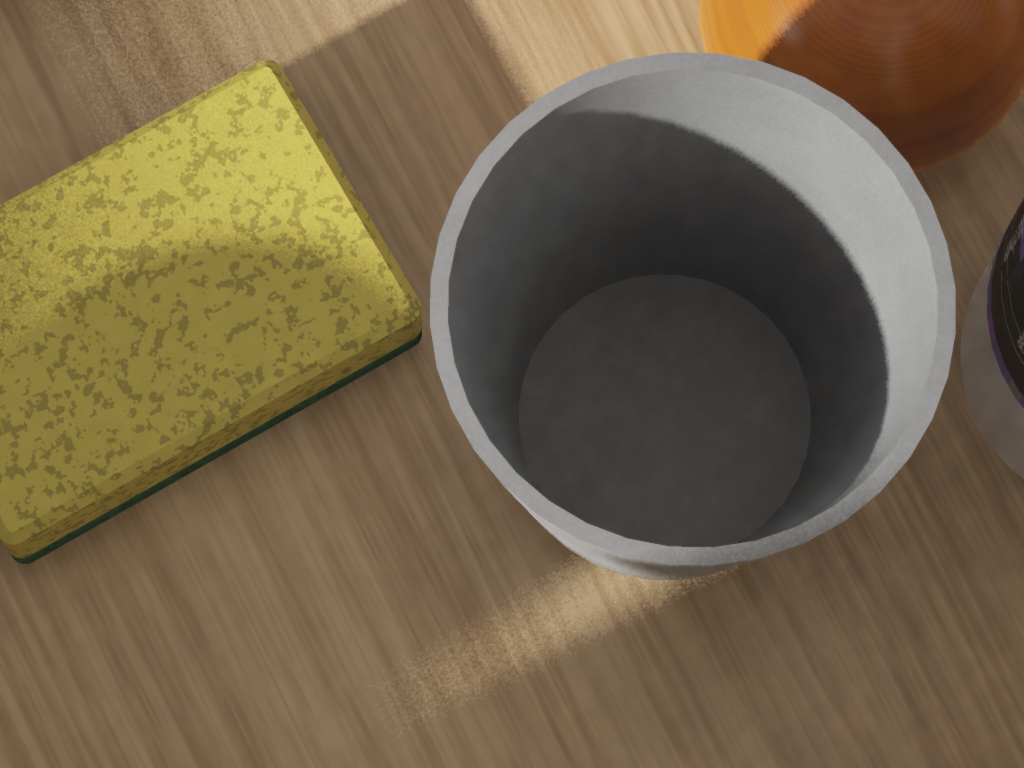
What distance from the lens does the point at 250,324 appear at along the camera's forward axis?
737mm

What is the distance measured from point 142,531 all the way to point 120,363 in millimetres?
37

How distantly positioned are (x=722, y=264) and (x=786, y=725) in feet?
0.28

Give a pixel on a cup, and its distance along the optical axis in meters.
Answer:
(691,312), 0.759 meters

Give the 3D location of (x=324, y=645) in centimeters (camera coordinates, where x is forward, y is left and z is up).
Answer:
(75.0, 3.5, -4.9)

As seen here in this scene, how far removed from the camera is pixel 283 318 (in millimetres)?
737

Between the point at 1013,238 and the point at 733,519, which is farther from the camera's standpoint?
the point at 733,519

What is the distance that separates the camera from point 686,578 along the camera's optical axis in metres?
0.75

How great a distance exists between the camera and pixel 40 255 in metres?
0.74

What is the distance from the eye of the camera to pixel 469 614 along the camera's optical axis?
0.75 metres

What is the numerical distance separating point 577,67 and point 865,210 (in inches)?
4.00

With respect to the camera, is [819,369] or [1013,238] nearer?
[1013,238]

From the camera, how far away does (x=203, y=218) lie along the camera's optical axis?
741 millimetres

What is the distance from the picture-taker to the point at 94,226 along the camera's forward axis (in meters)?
0.74

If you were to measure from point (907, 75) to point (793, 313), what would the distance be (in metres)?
0.05

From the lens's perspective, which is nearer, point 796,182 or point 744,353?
point 796,182

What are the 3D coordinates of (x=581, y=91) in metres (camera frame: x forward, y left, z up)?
(0.672, -0.012, 0.049)

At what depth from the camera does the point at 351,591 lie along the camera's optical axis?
752 mm
